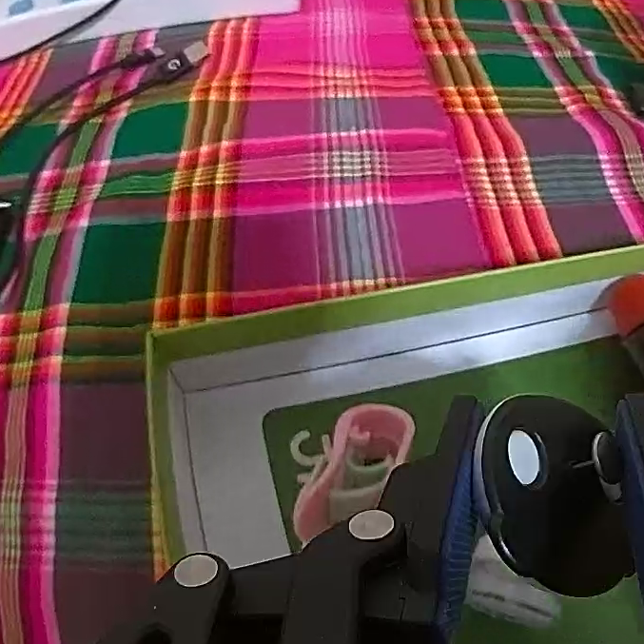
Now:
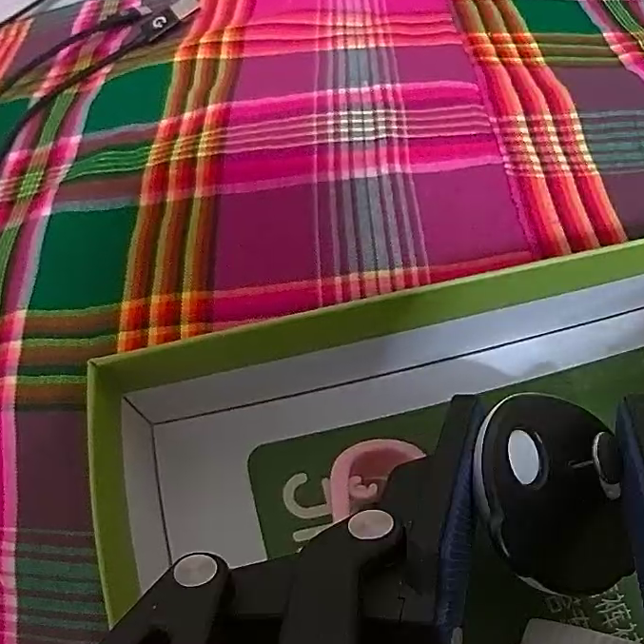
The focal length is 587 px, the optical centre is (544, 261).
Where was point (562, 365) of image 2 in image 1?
[512, 355]
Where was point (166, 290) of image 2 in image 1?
[194, 289]
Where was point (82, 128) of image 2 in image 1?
[110, 154]
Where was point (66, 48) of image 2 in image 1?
[88, 82]
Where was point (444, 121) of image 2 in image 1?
[418, 162]
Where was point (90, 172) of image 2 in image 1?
[121, 192]
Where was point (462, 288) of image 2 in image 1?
[430, 290]
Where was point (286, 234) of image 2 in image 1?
[291, 249]
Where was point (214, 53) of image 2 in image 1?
[224, 96]
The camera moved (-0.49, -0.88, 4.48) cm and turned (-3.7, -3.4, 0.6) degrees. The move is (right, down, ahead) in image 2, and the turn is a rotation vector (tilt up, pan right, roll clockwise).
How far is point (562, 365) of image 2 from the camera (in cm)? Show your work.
Same point in image 1: (512, 355)
Lens distortion: small
Corrected for the turn = (512, 355) rotated by (3.7, 3.4, -0.6) degrees = (548, 316)
Parallax in y = 316 - 365 = -49 px
Pixels from centre = 316 - 261 = 55 px
Depth = (focal length · move down - pixels from centre · move ahead) / parallax = (587 · (-0.88) - 55 · 4.48) / (-49) = (-516.56 - 246.4) / (-49) = -762.96 / (-49) = 15.6 cm
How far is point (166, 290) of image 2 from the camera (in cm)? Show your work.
Same point in image 1: (194, 289)
Lens distortion: too large to triangulate
Depth ≈ 14.2 cm
